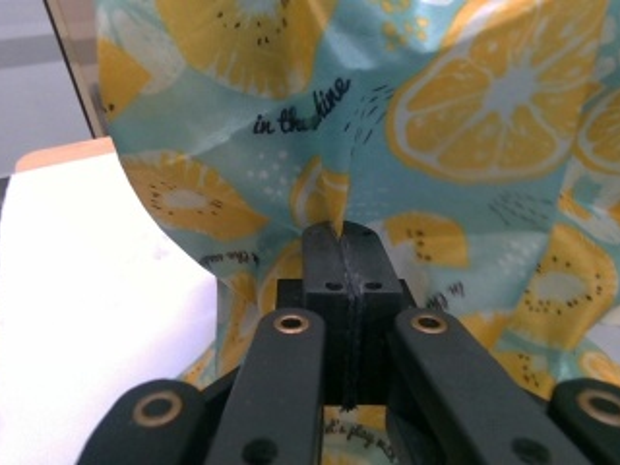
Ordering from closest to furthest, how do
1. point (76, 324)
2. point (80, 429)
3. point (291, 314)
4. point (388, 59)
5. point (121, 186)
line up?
point (291, 314) → point (388, 59) → point (80, 429) → point (76, 324) → point (121, 186)

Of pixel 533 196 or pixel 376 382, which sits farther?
pixel 533 196

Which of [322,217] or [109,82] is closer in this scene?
[109,82]

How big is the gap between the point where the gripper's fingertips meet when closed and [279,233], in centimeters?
1.9

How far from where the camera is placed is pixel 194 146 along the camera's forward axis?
0.10 metres

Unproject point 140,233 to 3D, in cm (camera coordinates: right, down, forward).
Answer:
(-14.5, 0.1, 35.4)

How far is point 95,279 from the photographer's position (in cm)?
31.3

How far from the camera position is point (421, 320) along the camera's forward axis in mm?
75

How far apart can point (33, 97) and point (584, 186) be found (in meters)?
1.43

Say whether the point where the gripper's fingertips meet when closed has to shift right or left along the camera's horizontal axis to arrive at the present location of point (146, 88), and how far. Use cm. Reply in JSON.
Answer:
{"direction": "left", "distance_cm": 4.1}

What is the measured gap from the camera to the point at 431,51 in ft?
0.35

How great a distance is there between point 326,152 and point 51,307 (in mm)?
272

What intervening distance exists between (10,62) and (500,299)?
4.652 feet

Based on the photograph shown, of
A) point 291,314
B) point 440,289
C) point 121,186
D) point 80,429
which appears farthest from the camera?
point 121,186

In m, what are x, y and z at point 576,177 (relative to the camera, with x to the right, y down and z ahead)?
(0.099, -0.021, 0.159)

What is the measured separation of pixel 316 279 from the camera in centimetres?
8.4

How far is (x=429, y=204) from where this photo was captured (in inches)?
4.59

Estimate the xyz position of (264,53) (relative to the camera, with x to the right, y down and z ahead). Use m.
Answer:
(-0.010, -0.038, 0.089)

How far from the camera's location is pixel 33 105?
120.8 cm

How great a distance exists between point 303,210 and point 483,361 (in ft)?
0.20

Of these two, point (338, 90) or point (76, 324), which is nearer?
point (338, 90)

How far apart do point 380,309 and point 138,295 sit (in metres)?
0.27

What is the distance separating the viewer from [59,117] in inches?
49.97

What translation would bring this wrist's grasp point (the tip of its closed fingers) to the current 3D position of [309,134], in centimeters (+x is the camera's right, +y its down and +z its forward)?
(-0.6, -2.7, -0.5)

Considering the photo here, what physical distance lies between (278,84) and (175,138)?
27mm

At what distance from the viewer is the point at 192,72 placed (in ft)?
0.30

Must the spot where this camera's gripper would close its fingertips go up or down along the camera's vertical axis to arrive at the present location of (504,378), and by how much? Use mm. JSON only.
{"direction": "down", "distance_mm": 18}
